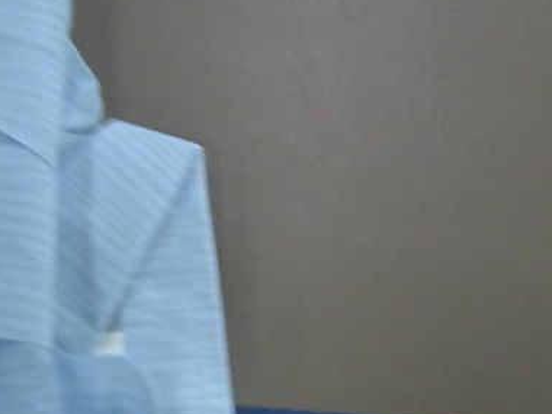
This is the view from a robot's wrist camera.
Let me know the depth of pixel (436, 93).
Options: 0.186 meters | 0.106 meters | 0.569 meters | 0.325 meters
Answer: 0.325 meters
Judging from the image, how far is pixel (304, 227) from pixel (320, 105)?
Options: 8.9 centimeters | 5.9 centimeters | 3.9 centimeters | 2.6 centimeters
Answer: 5.9 centimeters
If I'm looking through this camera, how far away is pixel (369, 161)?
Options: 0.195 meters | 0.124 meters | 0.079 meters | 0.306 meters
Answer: 0.306 meters
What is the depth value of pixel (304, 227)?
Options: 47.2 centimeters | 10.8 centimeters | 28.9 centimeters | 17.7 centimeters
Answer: 28.9 centimeters
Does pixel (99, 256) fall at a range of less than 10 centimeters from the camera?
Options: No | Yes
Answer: No
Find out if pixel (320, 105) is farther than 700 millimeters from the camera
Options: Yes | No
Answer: No
